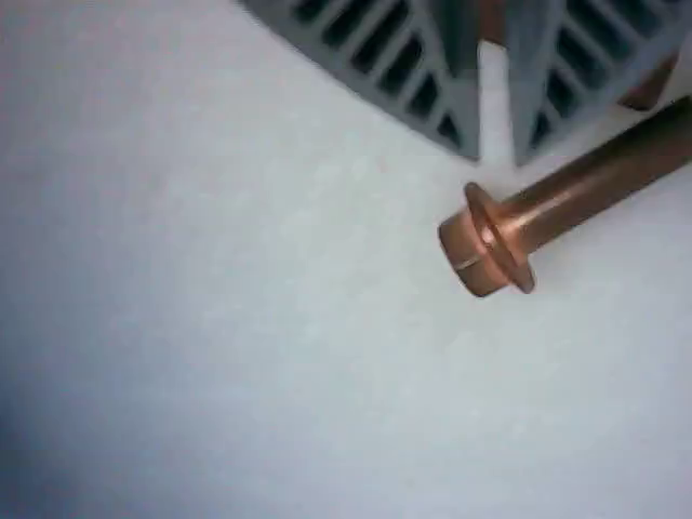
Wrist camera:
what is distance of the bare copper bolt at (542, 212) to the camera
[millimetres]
About 164 millimeters

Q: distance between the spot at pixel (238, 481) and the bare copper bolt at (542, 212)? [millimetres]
About 133 millimeters

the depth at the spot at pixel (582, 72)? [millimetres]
About 72 millimeters

